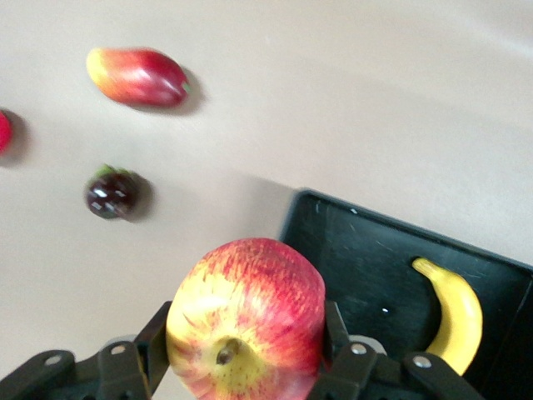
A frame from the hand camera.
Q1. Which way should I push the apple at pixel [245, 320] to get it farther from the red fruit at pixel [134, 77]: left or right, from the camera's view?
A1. right

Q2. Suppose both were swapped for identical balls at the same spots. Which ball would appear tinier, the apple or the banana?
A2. the banana

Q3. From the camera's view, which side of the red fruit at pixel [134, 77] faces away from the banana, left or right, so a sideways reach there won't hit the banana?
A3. left

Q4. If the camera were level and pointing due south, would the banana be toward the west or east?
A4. west

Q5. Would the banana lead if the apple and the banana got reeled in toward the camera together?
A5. no

